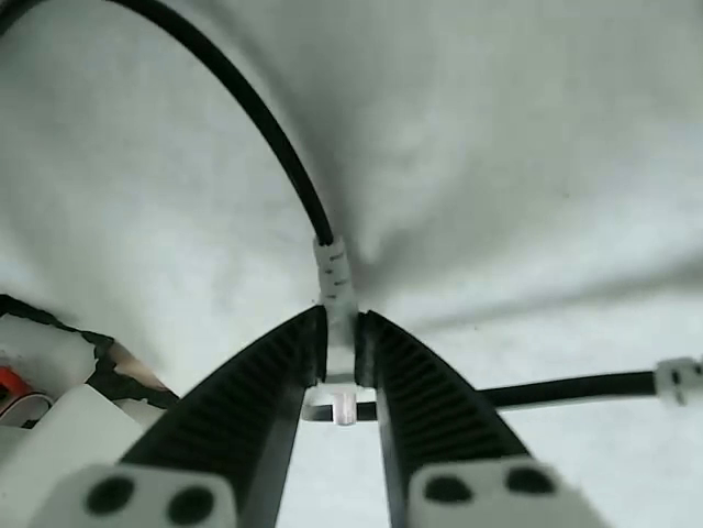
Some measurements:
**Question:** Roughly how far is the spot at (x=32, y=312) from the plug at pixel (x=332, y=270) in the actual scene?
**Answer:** It comes to 16.6 cm.

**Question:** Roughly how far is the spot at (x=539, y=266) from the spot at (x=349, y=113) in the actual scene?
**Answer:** It comes to 5.0 cm.

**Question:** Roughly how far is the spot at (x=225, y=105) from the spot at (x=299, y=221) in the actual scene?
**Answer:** It comes to 3.1 cm.

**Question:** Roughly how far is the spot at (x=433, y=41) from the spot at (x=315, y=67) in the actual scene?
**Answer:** It comes to 2.3 cm.

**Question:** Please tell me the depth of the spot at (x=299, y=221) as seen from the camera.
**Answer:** It's about 12.1 cm away.

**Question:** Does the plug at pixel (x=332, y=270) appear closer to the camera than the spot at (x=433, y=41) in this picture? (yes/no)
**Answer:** No

